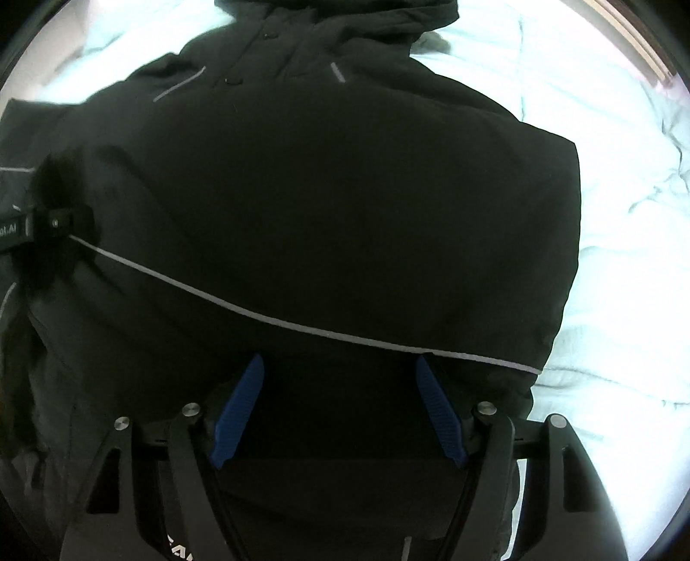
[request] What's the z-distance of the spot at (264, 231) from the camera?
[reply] Its depth is about 122 mm.
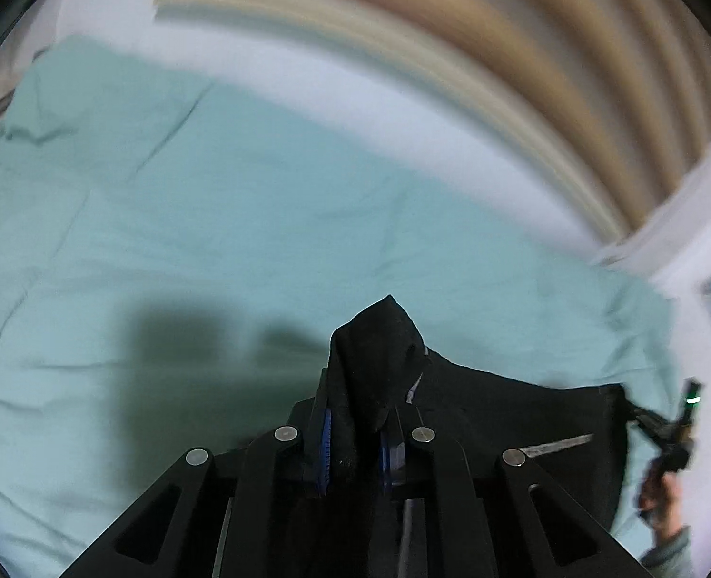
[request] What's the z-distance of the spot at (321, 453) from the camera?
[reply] Its depth is about 72 mm.
